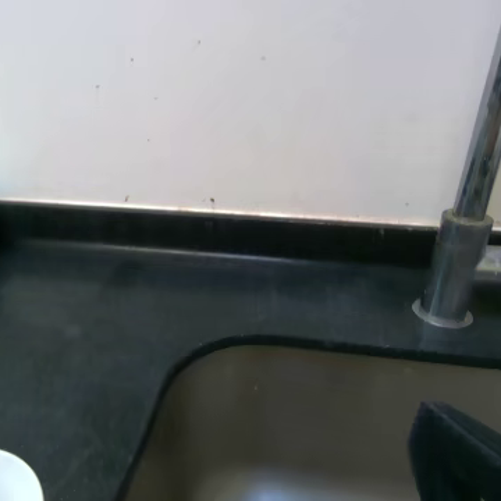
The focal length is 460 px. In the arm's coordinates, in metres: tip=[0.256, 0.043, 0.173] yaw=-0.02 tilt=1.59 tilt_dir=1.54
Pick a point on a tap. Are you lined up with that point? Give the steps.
Tap: pixel (478, 167)
Where the gripper would land if lowered straight down: below the image
Gap right in the image ≈ 0.207 m
Gap up in the image ≈ 0.258 m
Image right, in the arm's axes = (cos(yaw), sin(yaw)) = (cos(-0.02), sin(-0.02)) = (1.000, -0.020)
Image up, in the arm's axes = (-sin(yaw), cos(yaw)) = (0.020, 1.000)
Move = gap right · image right + gap up · image up = 0.207 · (1.000, -0.020) + 0.258 · (0.020, 1.000) = (0.212, 0.254) m
Target = tip + move = (0.256, 0.043) + (0.212, 0.254) = (0.468, 0.297) m
Length of the move = √(0.212² + 0.254²) = 0.331 m
Lined up (within 0.02 m)? 0.331 ≥ 0.02, so no
